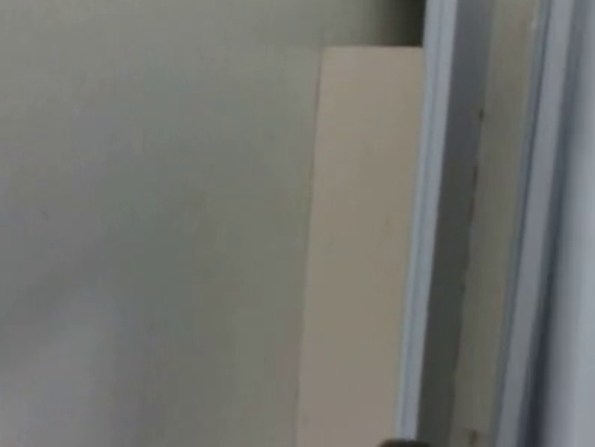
the spot at pixel 314,306 depth estimate	22.1 centimeters
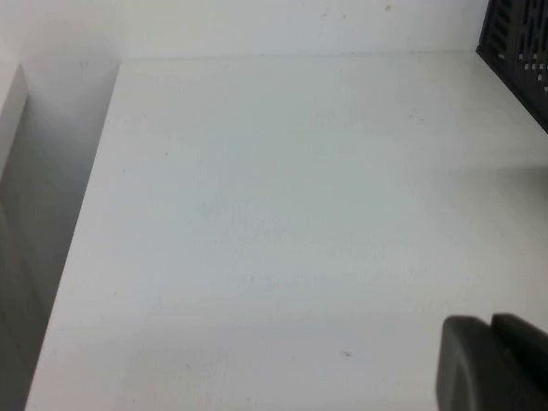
the spot at pixel 389,338 depth estimate	31.7 centimeters
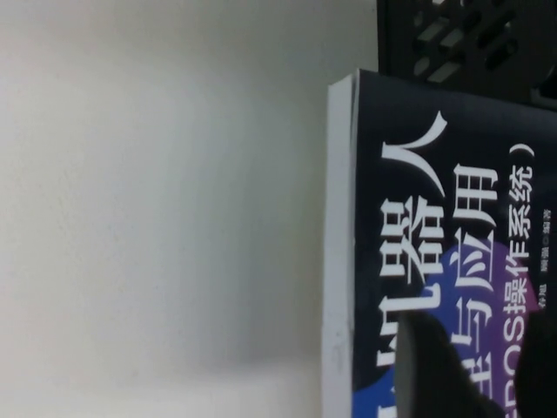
the spot at pixel 40,100 depth estimate	23.4 centimeters
